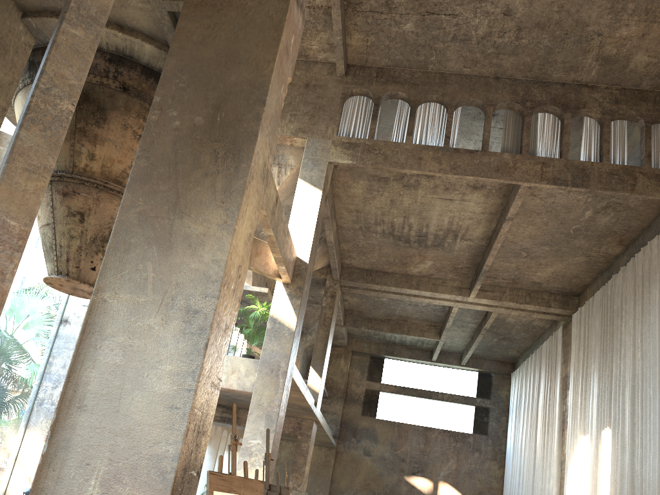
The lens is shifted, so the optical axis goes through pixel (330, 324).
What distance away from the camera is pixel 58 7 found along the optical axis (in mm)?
6727

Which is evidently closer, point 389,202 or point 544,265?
point 389,202

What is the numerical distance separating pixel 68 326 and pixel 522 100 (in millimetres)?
11408

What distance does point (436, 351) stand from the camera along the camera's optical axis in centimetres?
2640

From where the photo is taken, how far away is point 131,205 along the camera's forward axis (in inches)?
199

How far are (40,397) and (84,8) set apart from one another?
8946mm

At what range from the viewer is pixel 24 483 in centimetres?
1122

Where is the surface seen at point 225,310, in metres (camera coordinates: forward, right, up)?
(4.94, -0.91, 0.12)

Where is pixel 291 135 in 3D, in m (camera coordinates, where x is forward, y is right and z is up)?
(13.29, -0.90, 4.44)

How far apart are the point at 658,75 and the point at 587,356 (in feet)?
25.9

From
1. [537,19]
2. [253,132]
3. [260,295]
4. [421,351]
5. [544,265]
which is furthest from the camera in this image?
[421,351]

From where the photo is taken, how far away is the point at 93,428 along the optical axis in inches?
175

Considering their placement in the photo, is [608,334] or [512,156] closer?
[512,156]

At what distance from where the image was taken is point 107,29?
267 inches

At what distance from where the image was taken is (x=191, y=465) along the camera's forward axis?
4601 millimetres

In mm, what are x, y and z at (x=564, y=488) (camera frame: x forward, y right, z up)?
(17351, 7177, -5028)

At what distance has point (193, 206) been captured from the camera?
499 cm

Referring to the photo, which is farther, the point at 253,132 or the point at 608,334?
the point at 608,334

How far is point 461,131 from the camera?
18673 mm

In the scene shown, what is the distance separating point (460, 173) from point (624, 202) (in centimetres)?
422

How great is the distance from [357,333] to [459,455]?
299 inches

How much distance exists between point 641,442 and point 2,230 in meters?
13.1

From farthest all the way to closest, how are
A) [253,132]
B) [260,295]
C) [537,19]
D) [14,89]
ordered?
[260,295]
[537,19]
[14,89]
[253,132]
